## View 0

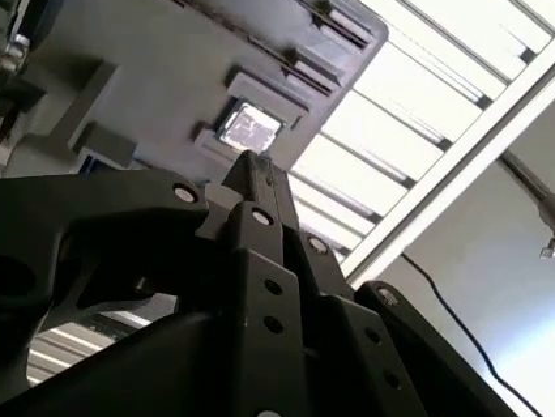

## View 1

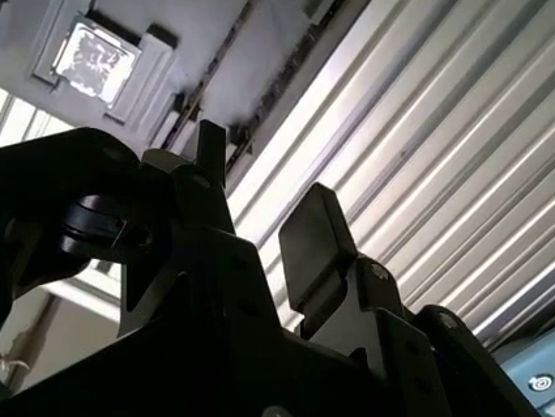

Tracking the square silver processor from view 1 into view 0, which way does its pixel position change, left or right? Right.
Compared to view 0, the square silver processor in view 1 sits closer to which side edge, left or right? Left.
